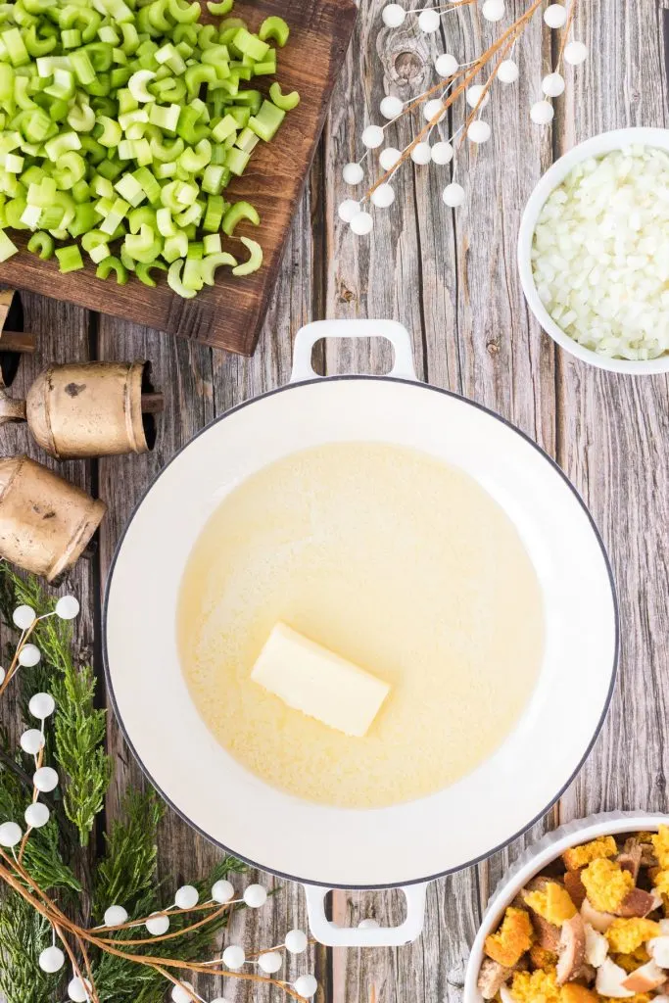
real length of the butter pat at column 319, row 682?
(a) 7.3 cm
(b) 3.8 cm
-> a
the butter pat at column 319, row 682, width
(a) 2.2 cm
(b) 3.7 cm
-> b
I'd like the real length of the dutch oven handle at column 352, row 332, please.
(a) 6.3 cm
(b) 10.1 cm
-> a
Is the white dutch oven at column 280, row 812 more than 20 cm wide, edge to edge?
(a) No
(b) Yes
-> b
